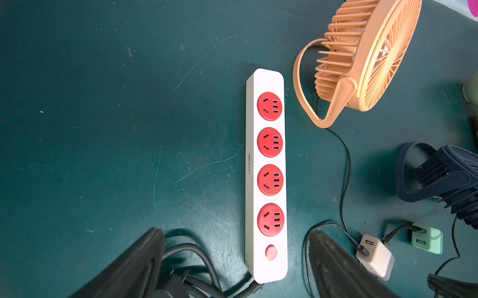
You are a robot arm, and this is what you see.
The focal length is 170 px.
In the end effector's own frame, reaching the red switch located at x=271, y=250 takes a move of 4.0 cm to the right, 10.2 cm down and 5.8 cm forward.
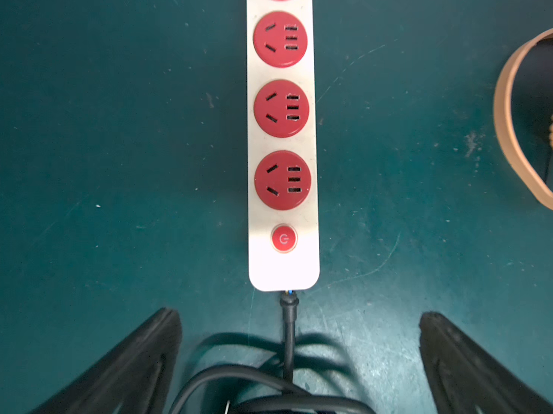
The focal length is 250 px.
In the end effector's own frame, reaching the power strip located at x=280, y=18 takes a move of 1.3 cm to the left, 10.3 cm up and 13.0 cm forward.
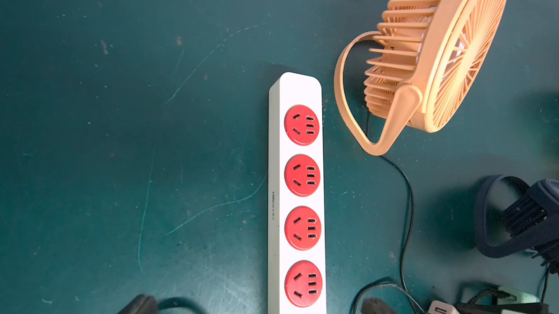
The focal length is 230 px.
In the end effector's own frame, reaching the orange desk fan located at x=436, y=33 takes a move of 13.0 cm to the right, 9.9 cm up and 13.6 cm forward.
